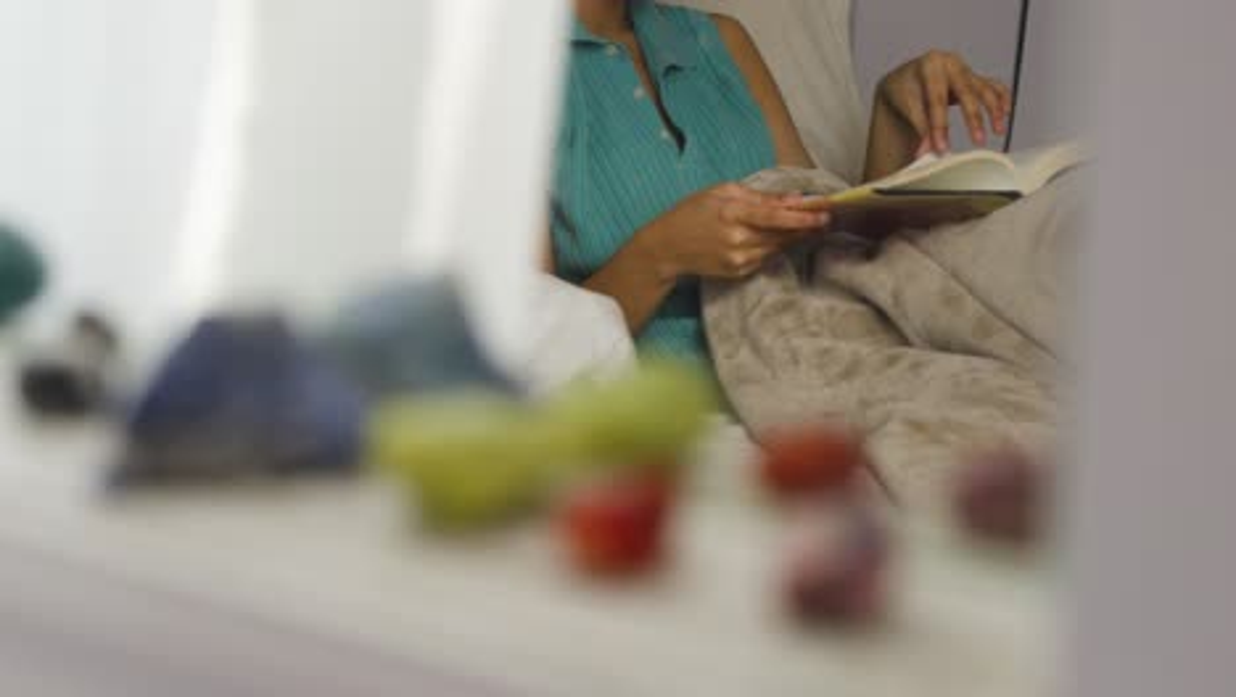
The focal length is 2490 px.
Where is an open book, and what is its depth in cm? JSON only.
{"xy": [946, 188], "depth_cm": 296.9}
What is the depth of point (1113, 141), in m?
1.485
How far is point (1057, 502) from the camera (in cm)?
151.1
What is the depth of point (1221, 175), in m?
1.477
